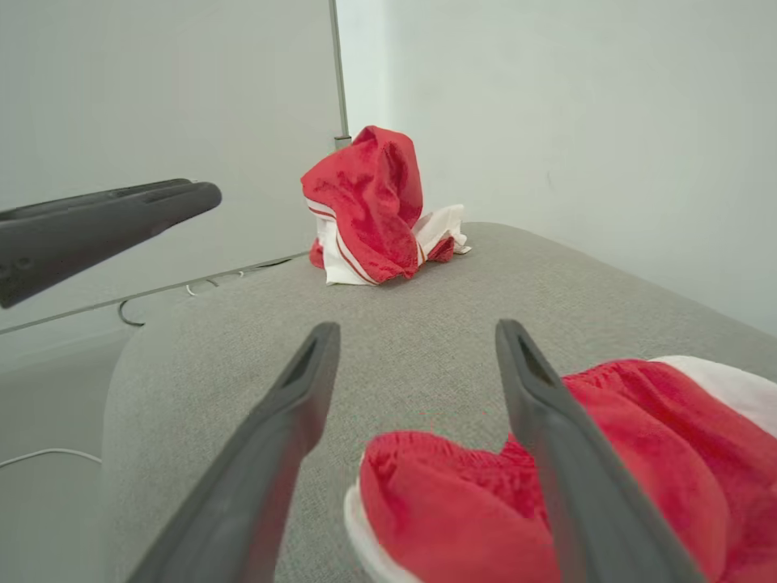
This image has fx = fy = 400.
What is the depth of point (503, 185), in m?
0.791
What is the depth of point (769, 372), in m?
0.272
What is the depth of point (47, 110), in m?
0.750
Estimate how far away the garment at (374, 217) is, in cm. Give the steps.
Physical size ≈ 14.9 cm
Edge pixels: (329, 155), (414, 272)
Apparent size = √((414 - 329)² + (272 - 155)²) = 145 px
Distance = focal length × physical size / apparent size = 400 × 14.9 / 145 = 41.1 cm
